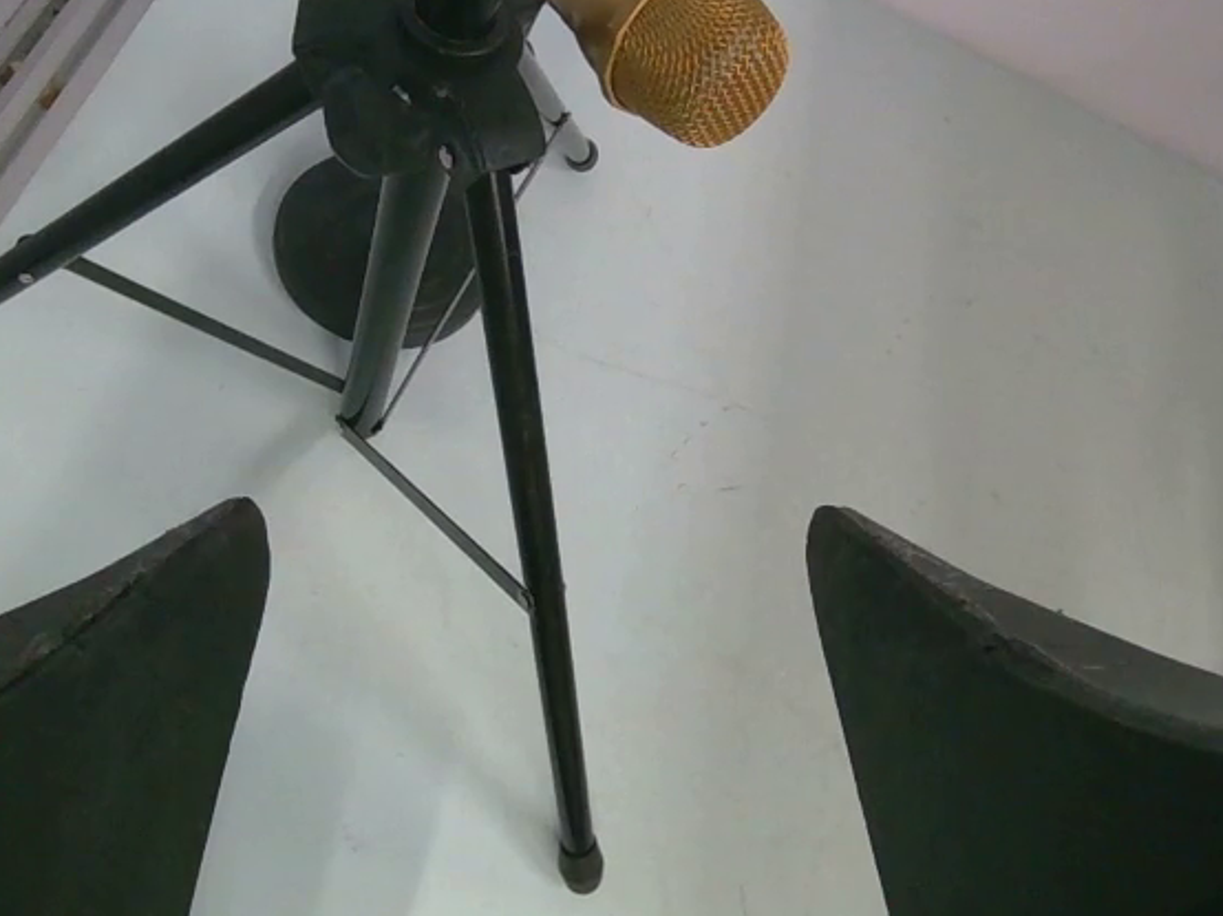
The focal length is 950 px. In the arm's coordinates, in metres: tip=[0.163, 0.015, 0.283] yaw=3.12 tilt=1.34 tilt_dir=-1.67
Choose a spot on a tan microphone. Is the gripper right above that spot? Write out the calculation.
Tan microphone: pixel (676, 27)
Where the gripper would land: (328, 738)
Gap right in the picture ~ 0.050 m
Gap up in the picture ~ 0.153 m
Picture right, in the arm's axes = (cos(yaw), sin(yaw)) = (cos(3.12), sin(3.12)) = (-1.000, 0.022)
Picture up, in the arm's axes = (-sin(yaw), cos(yaw)) = (-0.022, -1.000)
Move = gap right * picture right + gap up * picture up = 0.050 * (-1.000, 0.022) + 0.153 * (-0.022, -1.000) = (-0.053, -0.152) m
Target = tip + move = (0.163, 0.015) + (-0.053, -0.152) = (0.110, -0.137) m
Length of the move = sqrt((-0.053)**2 + (-0.152)**2) = 0.161 m
Lined up (within 0.02 m)? 0.161 >= 0.02, so no
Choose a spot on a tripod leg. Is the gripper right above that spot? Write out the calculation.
Tripod leg: pixel (486, 197)
Where the gripper would land: (328, 738)
Gap right in the picture ~ 0.004 m
Gap up in the picture ~ 0.102 m
Picture right, in the arm's axes = (cos(yaw), sin(yaw)) = (cos(3.12), sin(3.12)) = (-1.000, 0.022)
Picture up, in the arm's axes = (-sin(yaw), cos(yaw)) = (-0.022, -1.000)
Move = gap right * picture right + gap up * picture up = 0.004 * (-1.000, 0.022) + 0.102 * (-0.022, -1.000) = (-0.006, -0.102) m
Target = tip + move = (0.163, 0.015) + (-0.006, -0.102) = (0.157, -0.087) m
Length of the move = sqrt((-0.006)**2 + (-0.102)**2) = 0.102 m
Lined up (within 0.02 m)? 0.102 >= 0.02, so no
